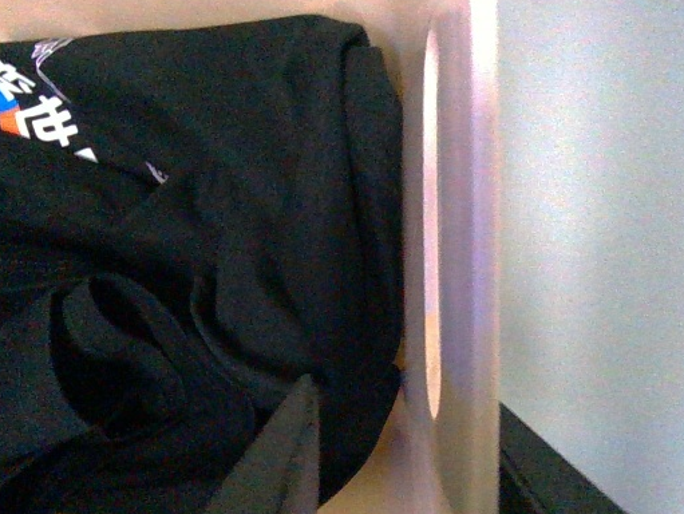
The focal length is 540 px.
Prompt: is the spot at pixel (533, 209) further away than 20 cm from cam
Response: Yes.

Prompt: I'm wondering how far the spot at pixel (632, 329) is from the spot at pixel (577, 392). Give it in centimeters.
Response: Around 4.5 cm.

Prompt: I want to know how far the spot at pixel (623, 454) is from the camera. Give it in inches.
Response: About 11.3 in from the camera.

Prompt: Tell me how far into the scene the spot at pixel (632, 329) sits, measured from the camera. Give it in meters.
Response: It's 0.289 m away.

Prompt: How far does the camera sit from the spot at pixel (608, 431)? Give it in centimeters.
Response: I'd estimate 28.9 cm.

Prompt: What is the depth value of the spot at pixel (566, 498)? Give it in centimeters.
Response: Somewhere near 6.7 cm.

